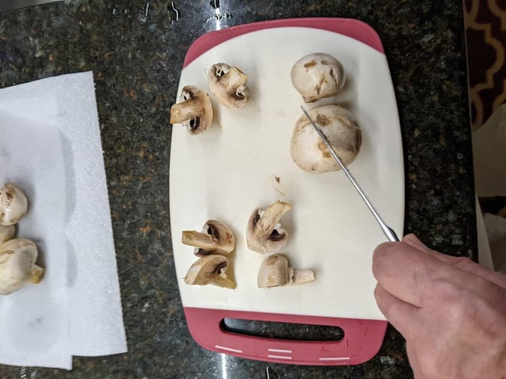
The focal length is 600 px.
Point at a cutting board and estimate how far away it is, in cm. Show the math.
Pixel: (314, 200)
Edge pixels: (289, 20), (289, 361)
Apparent span = 361 - 20 = 341 px
Real span: about 30.8 cm
Distance = focal length * real span / apparent span = 600 * 30.8 / 341 = 54.2 cm
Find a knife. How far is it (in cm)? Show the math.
Pixel: (355, 183)
Edge pixels: (300, 106), (396, 241)
Apparent span = sqrt((396 - 300)^2 + (241 - 106)^2) = 166 px
Real span: about 13.3 cm
Distance = focal length * real span / apparent span = 600 * 13.3 / 166 = 48.1 cm
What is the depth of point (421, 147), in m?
0.525
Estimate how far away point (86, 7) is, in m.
0.607
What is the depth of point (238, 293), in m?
0.553
